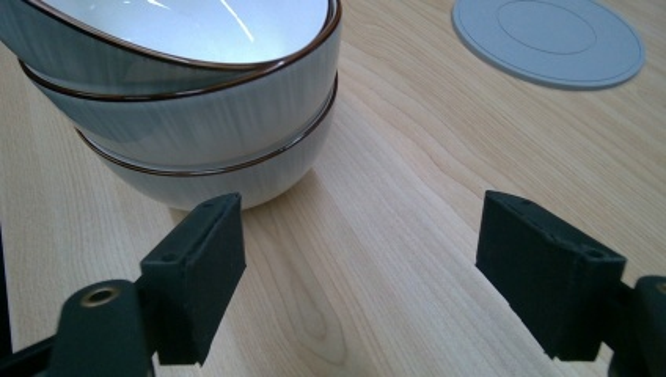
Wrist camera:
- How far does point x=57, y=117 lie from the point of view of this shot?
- 22.0 centimeters
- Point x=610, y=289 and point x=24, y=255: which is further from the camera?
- Point x=24, y=255
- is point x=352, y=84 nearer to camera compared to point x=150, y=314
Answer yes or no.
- No
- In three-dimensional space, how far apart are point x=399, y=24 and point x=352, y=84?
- 9.2 centimeters
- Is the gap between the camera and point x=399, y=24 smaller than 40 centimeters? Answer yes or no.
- Yes
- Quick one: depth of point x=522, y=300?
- 8.1 centimeters
